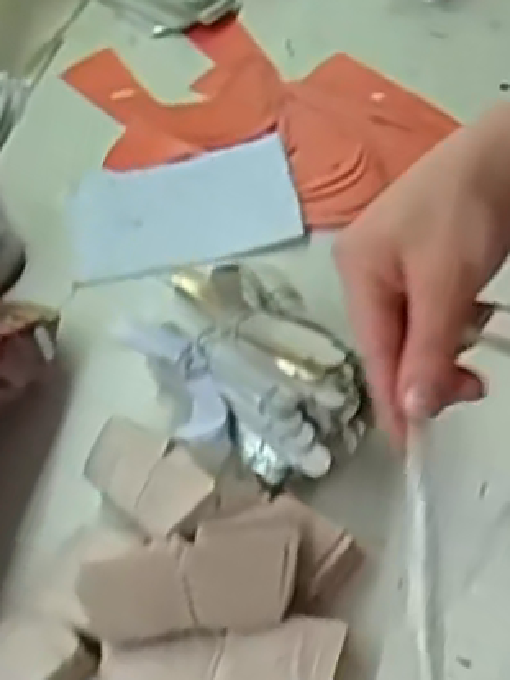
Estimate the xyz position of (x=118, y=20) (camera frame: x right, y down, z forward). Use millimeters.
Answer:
(-166, -390, 1255)

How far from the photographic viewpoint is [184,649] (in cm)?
67.5

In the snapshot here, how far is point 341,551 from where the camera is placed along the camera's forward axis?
27.95 inches

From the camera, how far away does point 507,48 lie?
1158 millimetres

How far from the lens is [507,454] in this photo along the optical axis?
752 mm

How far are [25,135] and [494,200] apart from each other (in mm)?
820

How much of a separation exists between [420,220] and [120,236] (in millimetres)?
617

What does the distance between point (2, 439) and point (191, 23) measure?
61.6 cm

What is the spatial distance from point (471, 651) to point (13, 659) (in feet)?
0.978

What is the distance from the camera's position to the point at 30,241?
1013 millimetres

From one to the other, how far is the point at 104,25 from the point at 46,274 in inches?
16.03

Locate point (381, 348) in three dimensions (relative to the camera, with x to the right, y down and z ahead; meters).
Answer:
(0.051, 0.003, 0.412)

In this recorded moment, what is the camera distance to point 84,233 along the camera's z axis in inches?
38.66

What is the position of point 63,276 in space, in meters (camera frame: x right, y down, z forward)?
(-0.183, -0.062, 0.998)

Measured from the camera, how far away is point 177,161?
1.047 meters

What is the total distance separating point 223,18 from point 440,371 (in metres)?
0.894

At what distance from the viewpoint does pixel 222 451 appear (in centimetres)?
75.9

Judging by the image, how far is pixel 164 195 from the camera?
1.008 meters
